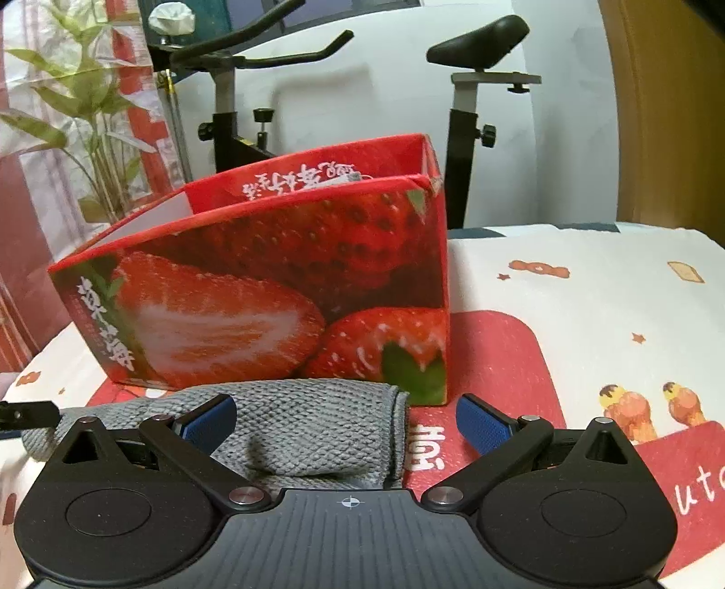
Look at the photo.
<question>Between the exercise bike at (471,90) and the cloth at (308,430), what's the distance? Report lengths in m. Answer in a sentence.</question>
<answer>Measured in 3D, the distance from the exercise bike at (471,90) to the cloth at (308,430) is 0.725 m.</answer>
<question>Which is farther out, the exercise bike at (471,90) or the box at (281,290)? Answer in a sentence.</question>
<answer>Of the two, the exercise bike at (471,90) and the box at (281,290), the farther is the exercise bike.</answer>
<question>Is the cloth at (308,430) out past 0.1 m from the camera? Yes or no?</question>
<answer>Yes</answer>
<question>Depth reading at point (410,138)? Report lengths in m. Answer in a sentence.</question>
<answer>From where the picture was taken, point (410,138) is about 0.294 m away.</answer>
